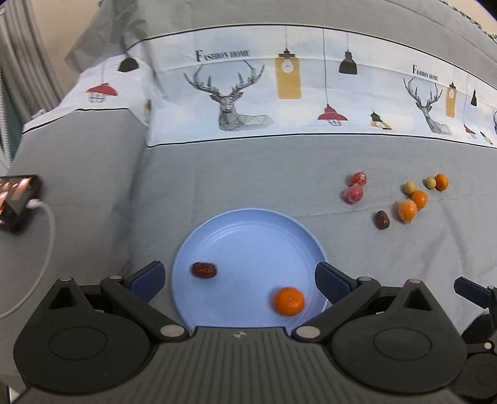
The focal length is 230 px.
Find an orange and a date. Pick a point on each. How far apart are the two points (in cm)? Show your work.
Orange: at (288, 300), depth: about 24.6 cm
Date: at (204, 269), depth: about 28.0 cm
Gap across the image: about 10.5 cm
Depth gap = 28.0 - 24.6 = 3.4 cm
Straight-line distance = sqrt(gap across the image^2 + depth gap^2) = sqrt(10.5^2 + 3.4^2) = 11.0 cm
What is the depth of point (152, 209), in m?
0.360
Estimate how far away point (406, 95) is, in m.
0.491
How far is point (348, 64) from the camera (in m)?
0.460
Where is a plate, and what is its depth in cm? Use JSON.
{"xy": [248, 224], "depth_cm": 32.7}
